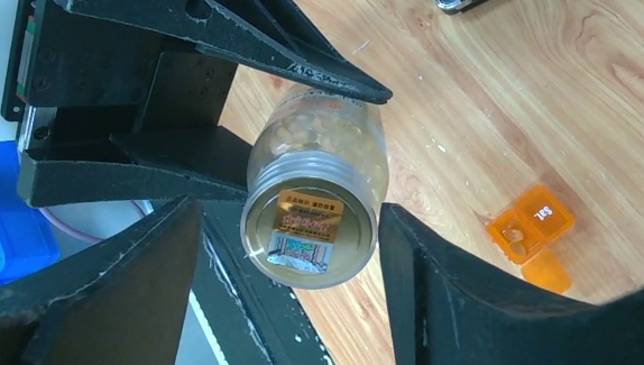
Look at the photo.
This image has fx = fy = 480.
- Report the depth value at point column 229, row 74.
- Looks like 9.2 inches.
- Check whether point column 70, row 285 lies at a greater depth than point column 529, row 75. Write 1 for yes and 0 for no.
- 0
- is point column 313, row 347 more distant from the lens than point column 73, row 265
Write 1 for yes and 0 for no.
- 1
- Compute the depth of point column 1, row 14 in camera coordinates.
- I'd say 5.9 inches.
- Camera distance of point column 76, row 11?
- The depth is 5.6 inches.
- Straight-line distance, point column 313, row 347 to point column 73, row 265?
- Best guess: 17.2 inches.
